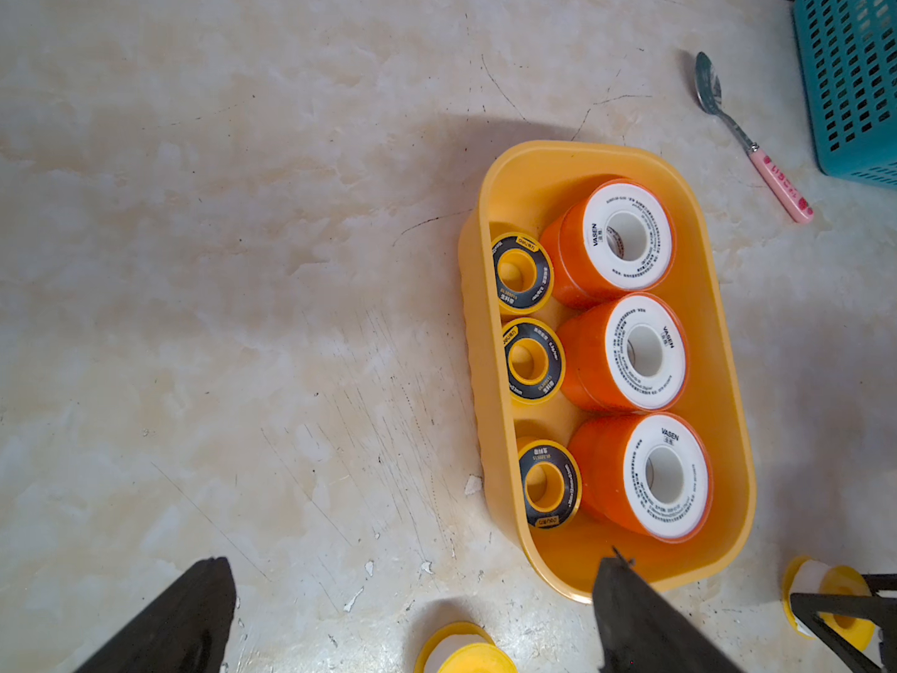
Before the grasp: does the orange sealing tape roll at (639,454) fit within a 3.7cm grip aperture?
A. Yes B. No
B. No
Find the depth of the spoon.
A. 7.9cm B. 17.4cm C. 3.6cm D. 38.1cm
D. 38.1cm
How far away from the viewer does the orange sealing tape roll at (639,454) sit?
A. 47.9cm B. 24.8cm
B. 24.8cm
